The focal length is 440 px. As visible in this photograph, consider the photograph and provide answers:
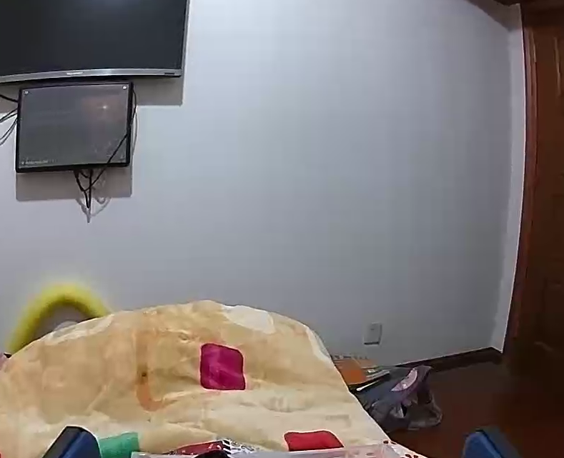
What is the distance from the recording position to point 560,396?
1.750 m

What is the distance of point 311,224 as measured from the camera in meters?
1.759

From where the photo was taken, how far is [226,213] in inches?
63.84

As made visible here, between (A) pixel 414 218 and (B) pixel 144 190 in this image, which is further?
(A) pixel 414 218

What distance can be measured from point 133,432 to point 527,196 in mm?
2225

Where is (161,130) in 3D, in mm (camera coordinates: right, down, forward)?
(-423, -360, 1500)

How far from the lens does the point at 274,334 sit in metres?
0.880

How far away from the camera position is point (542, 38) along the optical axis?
1943 mm

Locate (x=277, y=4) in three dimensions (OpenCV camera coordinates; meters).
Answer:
(-0.017, -0.911, 1.608)

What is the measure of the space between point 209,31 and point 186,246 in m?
0.820

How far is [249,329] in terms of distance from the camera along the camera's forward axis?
85.7 centimetres

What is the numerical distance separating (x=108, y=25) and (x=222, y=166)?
67.5 cm

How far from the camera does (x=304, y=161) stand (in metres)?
1.721

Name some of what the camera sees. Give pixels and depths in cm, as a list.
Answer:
- TV (83,23): 127.9 cm
- yellow blanket (176,381): 71.3 cm

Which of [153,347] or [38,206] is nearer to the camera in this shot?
[153,347]

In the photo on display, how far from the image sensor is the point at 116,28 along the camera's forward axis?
1.326m

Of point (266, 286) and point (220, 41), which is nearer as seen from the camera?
point (220, 41)

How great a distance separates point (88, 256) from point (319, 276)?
91.3 cm
